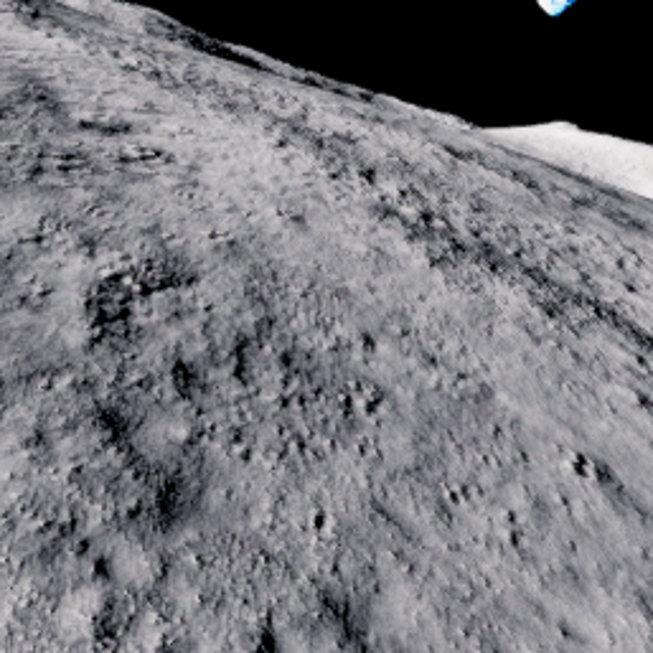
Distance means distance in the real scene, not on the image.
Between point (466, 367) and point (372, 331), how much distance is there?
2174mm

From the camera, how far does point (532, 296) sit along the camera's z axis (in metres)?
25.2

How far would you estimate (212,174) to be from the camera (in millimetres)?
26965

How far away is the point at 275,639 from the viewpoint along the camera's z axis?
975cm

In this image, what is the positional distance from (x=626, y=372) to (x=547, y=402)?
14.8 feet

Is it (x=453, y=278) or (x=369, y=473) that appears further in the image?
(x=453, y=278)

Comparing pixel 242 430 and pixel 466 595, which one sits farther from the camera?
pixel 242 430

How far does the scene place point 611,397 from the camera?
62.8ft

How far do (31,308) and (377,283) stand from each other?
959cm

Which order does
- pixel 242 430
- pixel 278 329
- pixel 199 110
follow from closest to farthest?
pixel 242 430 < pixel 278 329 < pixel 199 110

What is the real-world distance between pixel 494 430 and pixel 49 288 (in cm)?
858

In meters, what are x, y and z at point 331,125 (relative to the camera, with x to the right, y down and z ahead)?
(0.37, -12.91, 50.49)

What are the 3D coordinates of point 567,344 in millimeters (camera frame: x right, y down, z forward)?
(6398, 330, 21766)

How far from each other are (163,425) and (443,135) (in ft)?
204

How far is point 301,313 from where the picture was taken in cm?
1798

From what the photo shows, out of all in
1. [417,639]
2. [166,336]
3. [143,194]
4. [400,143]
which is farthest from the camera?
[400,143]

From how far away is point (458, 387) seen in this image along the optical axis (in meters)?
17.1

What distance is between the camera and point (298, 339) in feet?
54.9

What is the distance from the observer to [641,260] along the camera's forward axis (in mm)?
37853

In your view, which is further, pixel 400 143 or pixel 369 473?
pixel 400 143

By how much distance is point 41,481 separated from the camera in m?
10.7

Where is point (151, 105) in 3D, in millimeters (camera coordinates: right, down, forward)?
(-8096, -10317, 36781)

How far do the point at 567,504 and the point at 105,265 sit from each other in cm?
986
